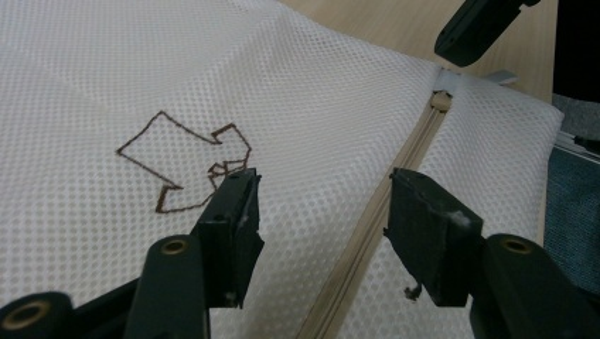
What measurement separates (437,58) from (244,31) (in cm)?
14.9

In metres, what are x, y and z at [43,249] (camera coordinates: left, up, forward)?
(0.109, -0.034, 0.129)

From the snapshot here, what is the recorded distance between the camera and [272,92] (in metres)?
0.197

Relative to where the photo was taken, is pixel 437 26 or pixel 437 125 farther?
pixel 437 26

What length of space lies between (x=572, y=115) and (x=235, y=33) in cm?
166.7

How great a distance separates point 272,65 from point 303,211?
0.363 ft

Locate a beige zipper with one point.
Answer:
(375, 208)

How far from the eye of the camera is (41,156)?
15.5 cm

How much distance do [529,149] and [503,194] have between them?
0.131 ft

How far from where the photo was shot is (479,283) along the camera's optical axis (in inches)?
2.76

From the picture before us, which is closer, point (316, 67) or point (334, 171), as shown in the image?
point (334, 171)

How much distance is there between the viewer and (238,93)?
0.626 feet

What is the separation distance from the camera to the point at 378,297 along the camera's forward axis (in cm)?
12.9

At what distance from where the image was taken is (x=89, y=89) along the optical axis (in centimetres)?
18.5

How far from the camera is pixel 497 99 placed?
0.194 meters

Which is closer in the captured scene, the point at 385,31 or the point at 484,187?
the point at 484,187

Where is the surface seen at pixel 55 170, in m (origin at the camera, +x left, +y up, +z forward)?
(0.120, 0.000, 0.149)

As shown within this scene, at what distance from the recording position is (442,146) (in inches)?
6.70
